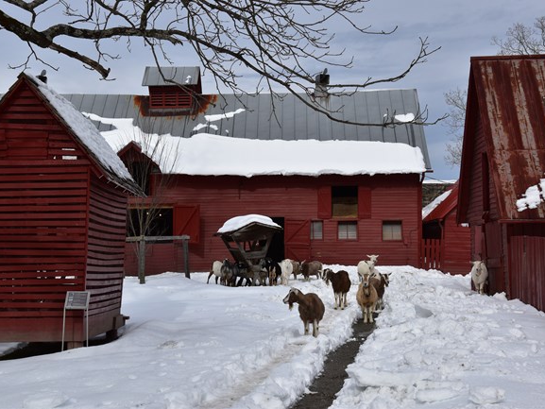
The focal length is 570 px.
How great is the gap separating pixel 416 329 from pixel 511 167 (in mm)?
7394

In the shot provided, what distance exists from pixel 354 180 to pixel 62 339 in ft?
72.0

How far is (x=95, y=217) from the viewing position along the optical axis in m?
11.3

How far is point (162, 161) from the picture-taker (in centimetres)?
3010

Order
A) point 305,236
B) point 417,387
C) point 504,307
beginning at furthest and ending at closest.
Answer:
point 305,236 > point 504,307 > point 417,387

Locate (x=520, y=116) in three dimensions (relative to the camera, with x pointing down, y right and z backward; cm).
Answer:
(-259, 731, -1702)

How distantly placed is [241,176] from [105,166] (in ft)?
63.1

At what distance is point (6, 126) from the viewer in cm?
1093

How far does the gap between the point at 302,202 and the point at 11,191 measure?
20.8 meters

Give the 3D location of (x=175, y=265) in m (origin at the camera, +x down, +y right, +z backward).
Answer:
(3.22, -5.10, -29.85)

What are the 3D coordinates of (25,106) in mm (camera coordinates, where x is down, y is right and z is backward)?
(-1914, -4820, -11028)

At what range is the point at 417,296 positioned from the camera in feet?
53.3

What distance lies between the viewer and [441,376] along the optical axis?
21.5 ft

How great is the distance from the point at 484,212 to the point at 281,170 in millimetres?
12909

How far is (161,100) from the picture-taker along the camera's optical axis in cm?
3522

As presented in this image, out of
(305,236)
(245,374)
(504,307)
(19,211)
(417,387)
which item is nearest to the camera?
(417,387)

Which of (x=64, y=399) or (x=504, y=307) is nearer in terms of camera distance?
(x=64, y=399)

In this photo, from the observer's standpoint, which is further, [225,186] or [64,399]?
[225,186]

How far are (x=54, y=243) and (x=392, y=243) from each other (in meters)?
22.2

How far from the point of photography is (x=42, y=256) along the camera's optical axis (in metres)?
10.7

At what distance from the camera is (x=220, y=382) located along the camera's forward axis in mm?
7306

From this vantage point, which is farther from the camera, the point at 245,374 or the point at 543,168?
the point at 543,168

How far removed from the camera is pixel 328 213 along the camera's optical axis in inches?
1200
